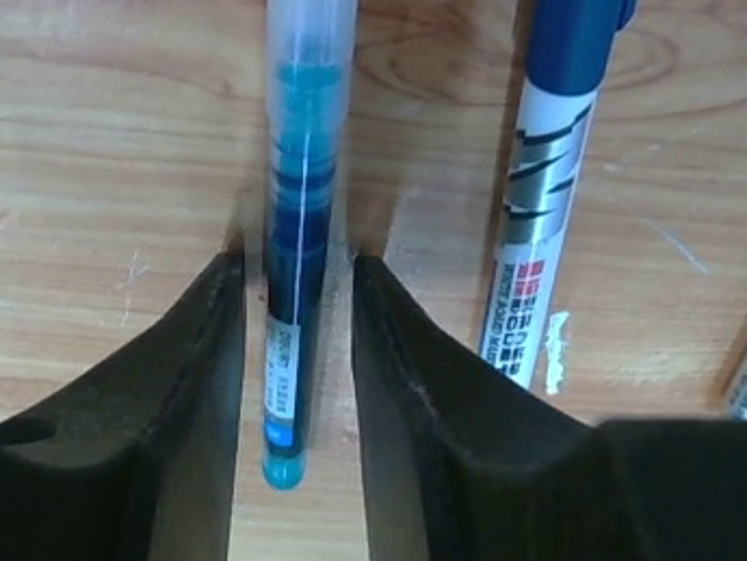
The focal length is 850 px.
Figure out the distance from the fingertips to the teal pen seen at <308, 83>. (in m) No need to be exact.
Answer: Roughly 0.05m
